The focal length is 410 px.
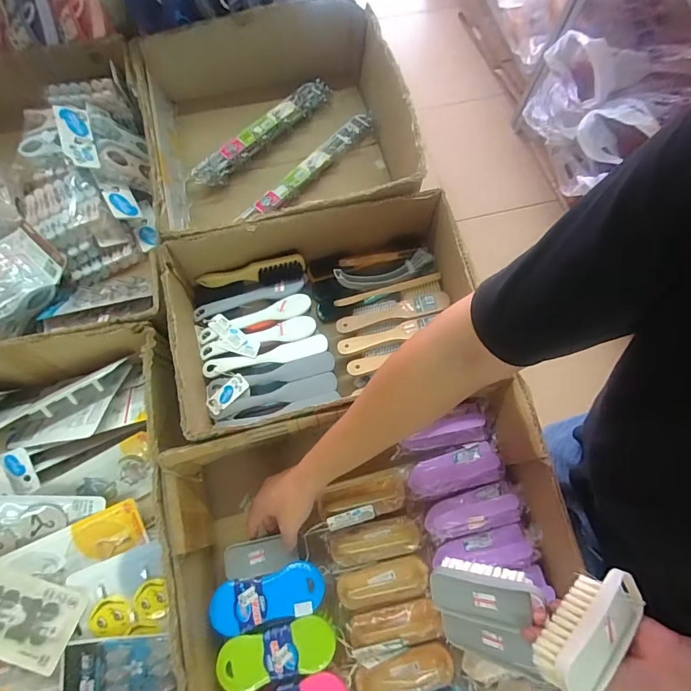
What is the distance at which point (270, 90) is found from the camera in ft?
3.009

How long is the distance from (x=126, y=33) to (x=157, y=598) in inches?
39.09

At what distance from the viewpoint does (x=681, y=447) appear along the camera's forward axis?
1.187 ft

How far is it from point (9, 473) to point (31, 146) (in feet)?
1.839

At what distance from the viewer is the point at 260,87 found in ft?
2.968

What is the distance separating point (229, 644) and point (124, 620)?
14.7 centimetres

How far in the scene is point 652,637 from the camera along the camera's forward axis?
13.88 inches

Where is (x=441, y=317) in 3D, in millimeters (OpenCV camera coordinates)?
(92, -26, 398)

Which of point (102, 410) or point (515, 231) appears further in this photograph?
point (515, 231)

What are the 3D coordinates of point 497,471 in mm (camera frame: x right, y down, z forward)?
(225, 187, 602)

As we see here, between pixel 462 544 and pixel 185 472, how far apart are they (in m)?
0.410

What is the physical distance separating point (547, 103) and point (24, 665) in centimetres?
198.5

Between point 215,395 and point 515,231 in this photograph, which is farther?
point 515,231

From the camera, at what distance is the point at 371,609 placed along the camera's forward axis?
56.2 cm

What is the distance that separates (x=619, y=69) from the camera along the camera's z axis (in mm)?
1364

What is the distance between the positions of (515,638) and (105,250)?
832mm

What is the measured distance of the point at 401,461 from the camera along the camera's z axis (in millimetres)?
642

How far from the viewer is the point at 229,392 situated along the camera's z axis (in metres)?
0.633

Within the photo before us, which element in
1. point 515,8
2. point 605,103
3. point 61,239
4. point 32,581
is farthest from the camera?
point 515,8

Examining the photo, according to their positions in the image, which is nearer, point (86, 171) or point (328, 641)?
point (328, 641)

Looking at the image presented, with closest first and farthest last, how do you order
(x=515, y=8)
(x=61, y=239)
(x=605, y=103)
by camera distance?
(x=61, y=239), (x=605, y=103), (x=515, y=8)

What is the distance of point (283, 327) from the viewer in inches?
26.74

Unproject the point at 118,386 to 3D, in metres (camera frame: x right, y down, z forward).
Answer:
(-0.338, 0.062, 0.609)
